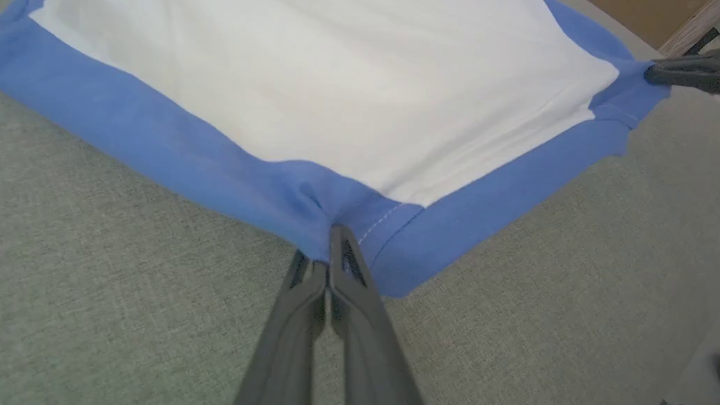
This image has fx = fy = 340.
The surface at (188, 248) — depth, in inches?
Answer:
I'd say 5.9 inches.
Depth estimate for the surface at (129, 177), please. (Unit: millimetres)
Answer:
159 millimetres, roughly.
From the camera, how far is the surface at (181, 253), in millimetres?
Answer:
Approximately 148 millimetres.
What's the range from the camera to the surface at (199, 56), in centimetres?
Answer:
18.0 centimetres, roughly.
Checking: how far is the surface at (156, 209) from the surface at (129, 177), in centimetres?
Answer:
Approximately 2.4 centimetres.
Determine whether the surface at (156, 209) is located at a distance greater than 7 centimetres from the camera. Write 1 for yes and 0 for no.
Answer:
1
